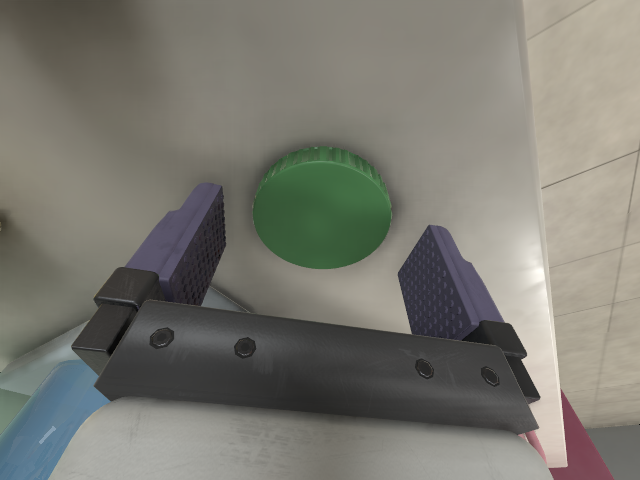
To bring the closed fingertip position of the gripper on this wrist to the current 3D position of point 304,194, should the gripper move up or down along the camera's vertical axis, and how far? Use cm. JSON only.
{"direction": "up", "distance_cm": 1.9}

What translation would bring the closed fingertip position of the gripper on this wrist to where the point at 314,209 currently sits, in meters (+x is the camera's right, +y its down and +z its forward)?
(-0.004, -0.013, -0.002)

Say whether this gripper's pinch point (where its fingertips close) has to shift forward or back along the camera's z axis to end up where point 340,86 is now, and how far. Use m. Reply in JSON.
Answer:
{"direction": "back", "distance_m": 0.026}

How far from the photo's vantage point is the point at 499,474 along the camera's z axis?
51 mm

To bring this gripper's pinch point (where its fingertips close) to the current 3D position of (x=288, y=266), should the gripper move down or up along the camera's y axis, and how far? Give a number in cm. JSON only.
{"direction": "down", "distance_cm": 2.1}

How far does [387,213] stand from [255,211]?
65 millimetres

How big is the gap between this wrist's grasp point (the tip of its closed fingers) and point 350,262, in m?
0.033

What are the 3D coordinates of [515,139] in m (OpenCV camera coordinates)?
(0.088, -0.045, 0.118)

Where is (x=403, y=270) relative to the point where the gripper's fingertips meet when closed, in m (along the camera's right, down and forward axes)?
(0.044, 0.019, 0.011)

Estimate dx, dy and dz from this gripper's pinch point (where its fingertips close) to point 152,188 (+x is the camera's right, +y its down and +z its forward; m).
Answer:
(-0.091, -0.025, 0.009)

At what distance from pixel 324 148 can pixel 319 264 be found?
0.222 feet

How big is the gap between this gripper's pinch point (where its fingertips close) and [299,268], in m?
0.058

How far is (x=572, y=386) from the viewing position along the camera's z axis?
2.653 m

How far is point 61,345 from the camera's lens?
226 mm

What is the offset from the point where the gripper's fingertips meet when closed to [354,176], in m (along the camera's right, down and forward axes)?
(0.014, -0.026, -0.015)

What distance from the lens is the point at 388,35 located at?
0.094 metres

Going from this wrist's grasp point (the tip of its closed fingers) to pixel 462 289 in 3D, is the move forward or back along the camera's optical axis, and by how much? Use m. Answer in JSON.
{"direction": "back", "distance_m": 0.034}

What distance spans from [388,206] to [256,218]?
0.066m

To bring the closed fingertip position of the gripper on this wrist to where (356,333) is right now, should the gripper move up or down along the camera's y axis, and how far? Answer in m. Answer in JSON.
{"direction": "down", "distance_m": 0.026}

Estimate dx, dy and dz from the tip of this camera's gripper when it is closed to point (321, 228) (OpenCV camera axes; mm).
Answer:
(0, -4, 6)
